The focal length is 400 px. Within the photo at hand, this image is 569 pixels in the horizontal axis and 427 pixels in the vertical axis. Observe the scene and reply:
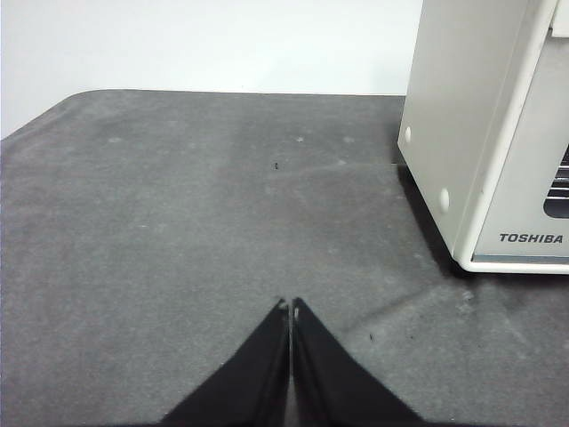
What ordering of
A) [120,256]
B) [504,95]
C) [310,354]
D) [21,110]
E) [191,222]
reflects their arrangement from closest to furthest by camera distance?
[310,354] → [504,95] → [120,256] → [191,222] → [21,110]

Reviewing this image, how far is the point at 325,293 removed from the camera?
28.8 cm

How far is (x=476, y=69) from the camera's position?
24.9 centimetres

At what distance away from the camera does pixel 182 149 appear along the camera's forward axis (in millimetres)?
488

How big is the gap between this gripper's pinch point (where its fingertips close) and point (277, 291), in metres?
0.168

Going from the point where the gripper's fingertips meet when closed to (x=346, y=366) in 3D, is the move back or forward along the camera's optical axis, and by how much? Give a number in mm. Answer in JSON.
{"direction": "back", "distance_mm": 42}

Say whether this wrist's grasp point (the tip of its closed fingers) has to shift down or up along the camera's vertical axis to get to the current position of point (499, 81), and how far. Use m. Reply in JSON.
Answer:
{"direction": "up", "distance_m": 0.102}

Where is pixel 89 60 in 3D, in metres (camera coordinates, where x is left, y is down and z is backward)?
(0.327, -0.249, -0.658)

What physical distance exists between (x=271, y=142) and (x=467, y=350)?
13.33 inches

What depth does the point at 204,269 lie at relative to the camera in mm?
306

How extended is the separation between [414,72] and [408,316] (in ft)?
0.764

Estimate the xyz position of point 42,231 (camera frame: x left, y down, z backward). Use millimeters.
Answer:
(210, 15, -343)

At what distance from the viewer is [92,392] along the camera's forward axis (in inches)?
8.71

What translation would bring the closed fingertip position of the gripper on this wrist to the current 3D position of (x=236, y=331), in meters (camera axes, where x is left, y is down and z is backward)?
(0.036, 0.045, -0.135)

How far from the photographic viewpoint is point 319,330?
98 millimetres

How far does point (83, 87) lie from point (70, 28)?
93mm

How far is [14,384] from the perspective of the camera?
0.736 feet

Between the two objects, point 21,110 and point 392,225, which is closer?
point 392,225

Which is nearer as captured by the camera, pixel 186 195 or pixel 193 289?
pixel 193 289

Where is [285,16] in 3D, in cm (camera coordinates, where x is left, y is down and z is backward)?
(0.8, -30.2, -61.9)

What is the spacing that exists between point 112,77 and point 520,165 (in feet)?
2.121

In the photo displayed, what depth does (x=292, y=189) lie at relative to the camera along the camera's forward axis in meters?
0.410

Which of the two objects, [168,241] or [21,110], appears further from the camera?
[21,110]

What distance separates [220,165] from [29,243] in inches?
7.82

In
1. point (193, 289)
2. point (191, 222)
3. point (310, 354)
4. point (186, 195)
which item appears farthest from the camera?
point (186, 195)

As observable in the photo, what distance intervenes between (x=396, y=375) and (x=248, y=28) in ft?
1.855

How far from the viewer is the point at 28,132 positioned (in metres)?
0.521
